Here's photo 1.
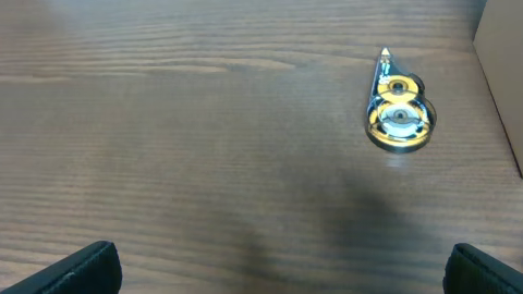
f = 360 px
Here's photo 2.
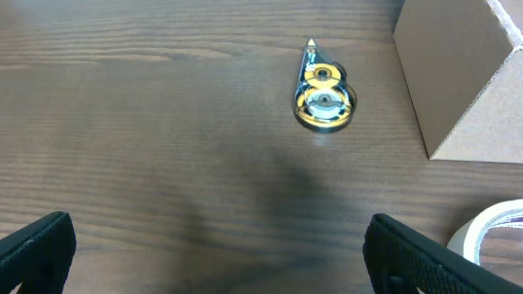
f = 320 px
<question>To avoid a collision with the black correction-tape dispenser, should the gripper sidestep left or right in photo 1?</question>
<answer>left</answer>
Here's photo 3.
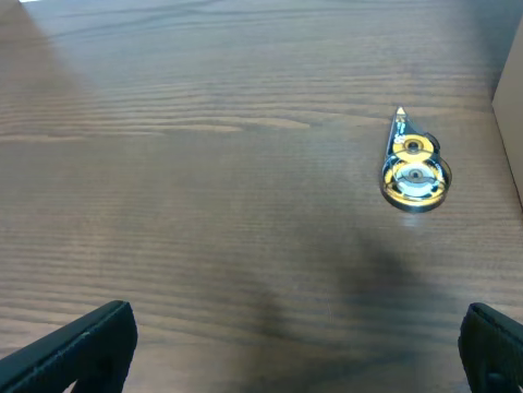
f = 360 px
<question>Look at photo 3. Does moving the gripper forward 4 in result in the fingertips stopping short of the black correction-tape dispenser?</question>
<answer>yes</answer>
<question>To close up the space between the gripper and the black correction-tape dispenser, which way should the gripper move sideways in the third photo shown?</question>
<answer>right</answer>
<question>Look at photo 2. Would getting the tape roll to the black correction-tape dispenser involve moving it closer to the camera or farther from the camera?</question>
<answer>farther</answer>
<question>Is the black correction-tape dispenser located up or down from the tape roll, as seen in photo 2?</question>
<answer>up</answer>
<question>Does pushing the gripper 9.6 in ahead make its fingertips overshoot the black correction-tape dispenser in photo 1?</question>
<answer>yes</answer>
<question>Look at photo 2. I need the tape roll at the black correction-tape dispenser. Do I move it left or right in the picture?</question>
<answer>left</answer>
